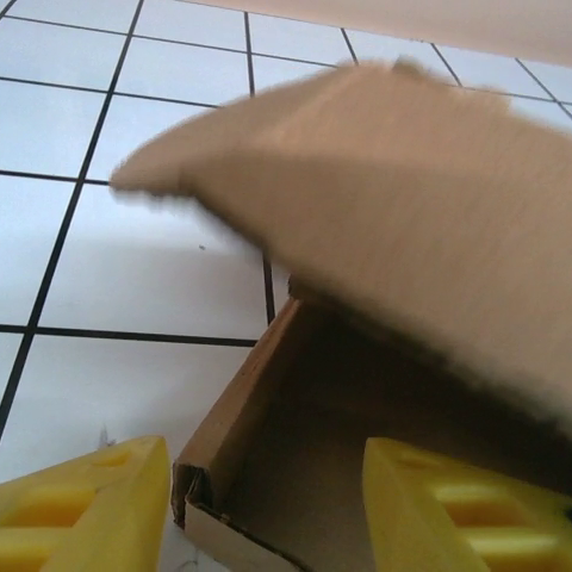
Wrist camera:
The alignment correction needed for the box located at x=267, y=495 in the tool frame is 1 millimetre right and 68 millimetres down.
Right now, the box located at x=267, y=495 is 84 millimetres from the gripper tips.
